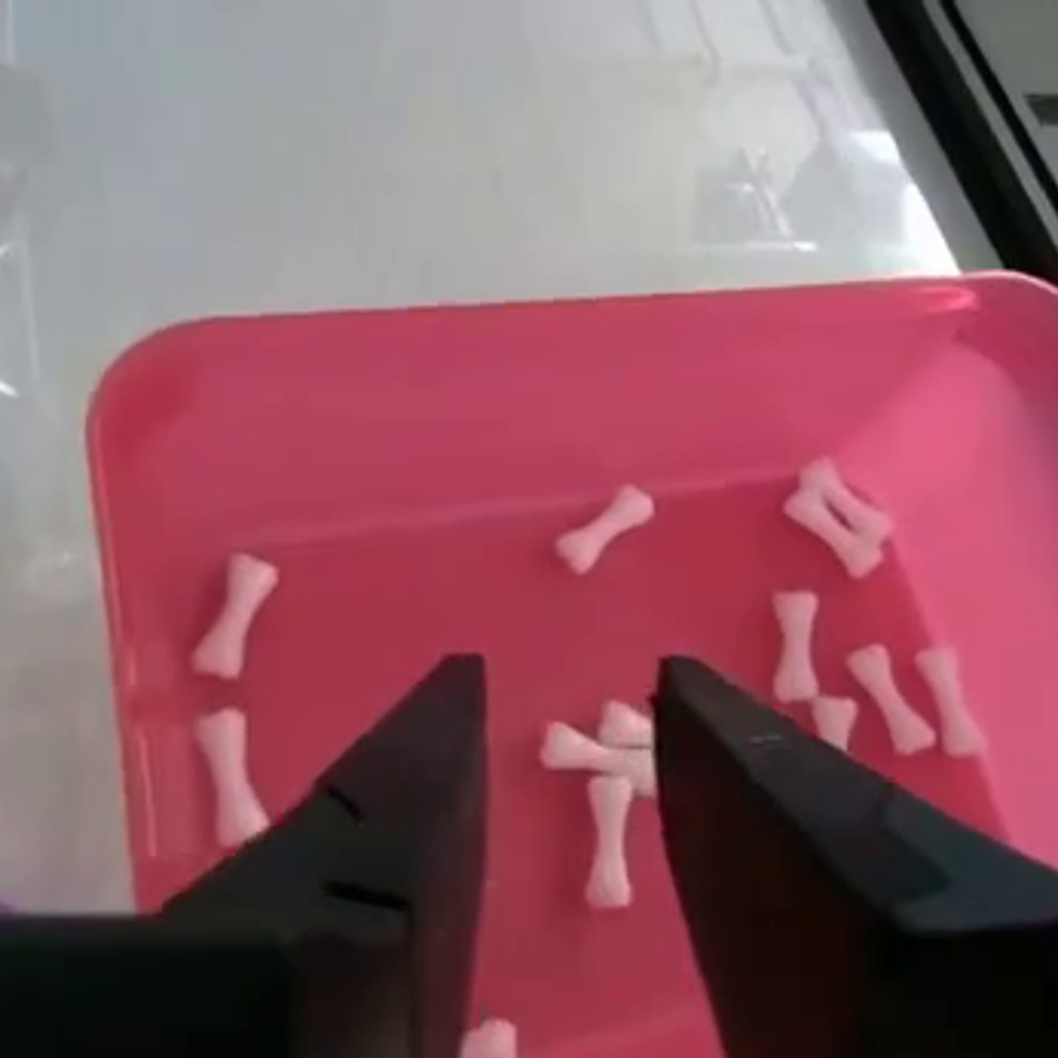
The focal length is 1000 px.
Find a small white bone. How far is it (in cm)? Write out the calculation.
Location: (866, 662)
Opposite edges: (861, 650), (921, 750)
Apparent size = sqrt((921 - 861)**2 + (750 - 650)**2) = 117 px
Physical size ~ 2.4 cm
Depth = focal length * physical size / apparent size = 1000 * 2.4 / 117 = 20.5 cm
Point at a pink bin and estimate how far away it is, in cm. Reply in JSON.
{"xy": [377, 447], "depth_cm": 18.9}
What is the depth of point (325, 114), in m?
0.26
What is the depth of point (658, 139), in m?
0.28
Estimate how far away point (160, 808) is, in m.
0.18
